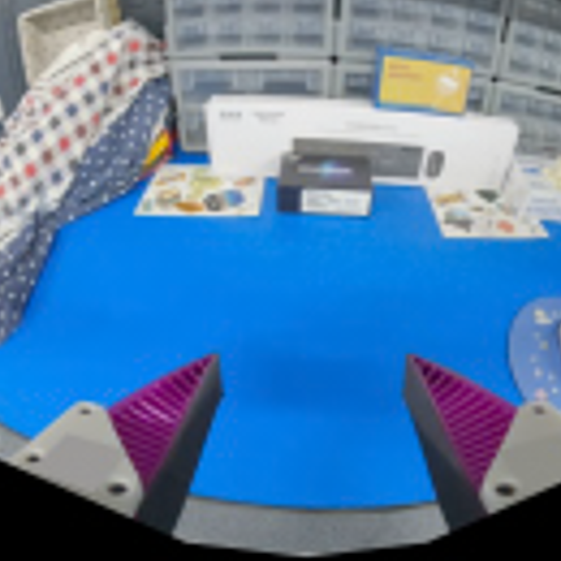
From the camera's viewpoint, the farther of the surface at column 450, row 351 and the surface at column 127, row 278 is the surface at column 127, row 278.
The depth at the surface at column 450, row 166 is 57.5 cm.
From where the picture was taken, the surface at column 183, row 252 is about 52.4 cm away.
The distance from the camera to the surface at column 282, row 19 is 48.6 cm.
The distance separating the surface at column 450, row 166 and the surface at column 282, row 19 is roughly 37.4 cm.
From where the picture was taken, the surface at column 330, row 274 is about 49.2 cm away.
